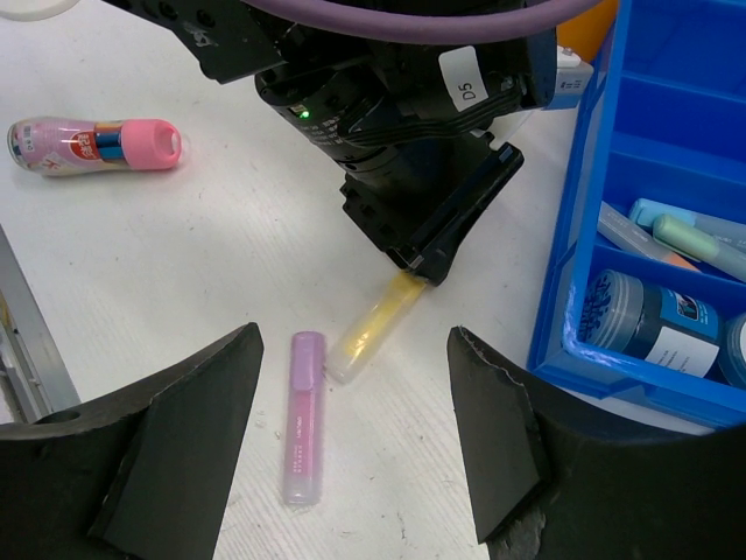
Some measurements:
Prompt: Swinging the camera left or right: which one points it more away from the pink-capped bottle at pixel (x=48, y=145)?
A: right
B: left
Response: A

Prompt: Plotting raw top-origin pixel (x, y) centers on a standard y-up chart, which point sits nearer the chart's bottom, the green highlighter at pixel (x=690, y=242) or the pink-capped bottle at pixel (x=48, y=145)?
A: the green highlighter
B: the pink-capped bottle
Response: B

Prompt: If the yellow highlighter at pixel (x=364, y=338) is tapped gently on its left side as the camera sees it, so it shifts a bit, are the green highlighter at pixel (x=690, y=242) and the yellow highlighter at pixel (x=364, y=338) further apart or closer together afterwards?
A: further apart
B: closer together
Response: B

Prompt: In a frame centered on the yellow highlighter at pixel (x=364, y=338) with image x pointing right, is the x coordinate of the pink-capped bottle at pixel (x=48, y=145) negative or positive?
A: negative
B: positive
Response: A

